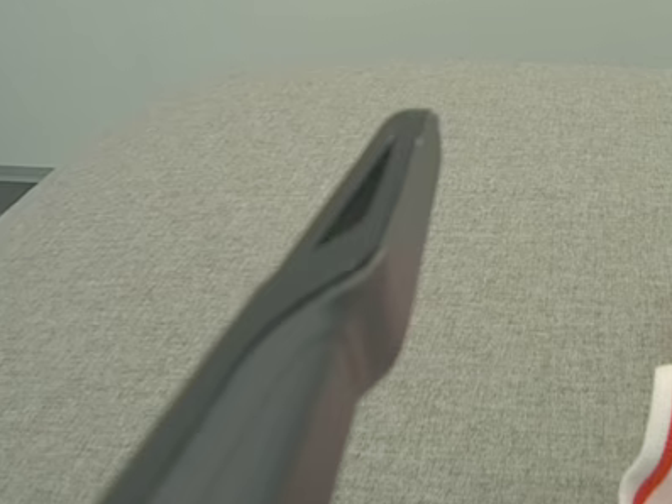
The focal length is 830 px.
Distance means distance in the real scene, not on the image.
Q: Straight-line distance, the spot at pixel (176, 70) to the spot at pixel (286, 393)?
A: I get 85.4 cm.
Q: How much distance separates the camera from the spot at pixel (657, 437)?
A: It's about 15.9 cm away.
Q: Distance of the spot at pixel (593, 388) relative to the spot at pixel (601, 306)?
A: My estimate is 3.5 cm.
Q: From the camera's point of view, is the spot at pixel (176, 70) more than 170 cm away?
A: nope
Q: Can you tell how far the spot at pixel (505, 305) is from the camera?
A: Approximately 29.6 cm.
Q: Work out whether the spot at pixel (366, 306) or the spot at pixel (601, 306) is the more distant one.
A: Farther: the spot at pixel (601, 306)
